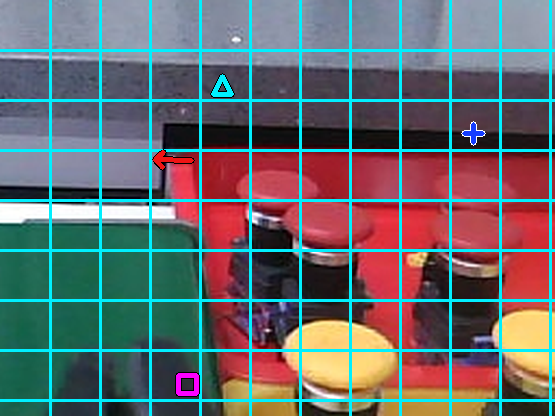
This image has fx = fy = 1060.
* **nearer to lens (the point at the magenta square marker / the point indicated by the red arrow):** the point at the magenta square marker
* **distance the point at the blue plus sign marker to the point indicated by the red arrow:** 19 centimeters
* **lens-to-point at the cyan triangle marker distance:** 62 centimeters
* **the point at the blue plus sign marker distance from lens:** 67 centimeters
